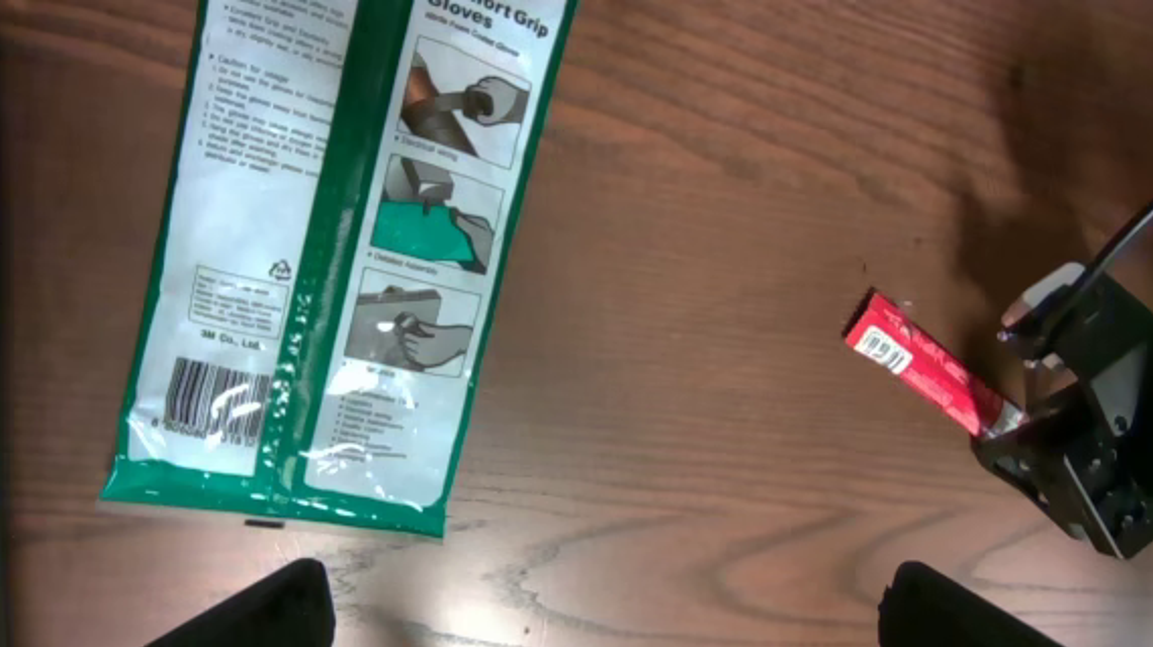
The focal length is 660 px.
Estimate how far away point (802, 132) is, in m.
0.34
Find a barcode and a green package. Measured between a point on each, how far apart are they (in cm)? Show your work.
Barcode: at (217, 395), depth ≈ 26.5 cm
Green package: at (365, 102), depth ≈ 25.9 cm
Difference in the image plane ≈ 13.2 cm
Depth difference = 26.5 − 25.9 = 0.6 cm
Straight-line distance = √(difference in the image plane² + depth difference²) = √(13.2² + 0.6²) = 13.2 cm
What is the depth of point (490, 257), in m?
0.29
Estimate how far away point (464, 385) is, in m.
0.30
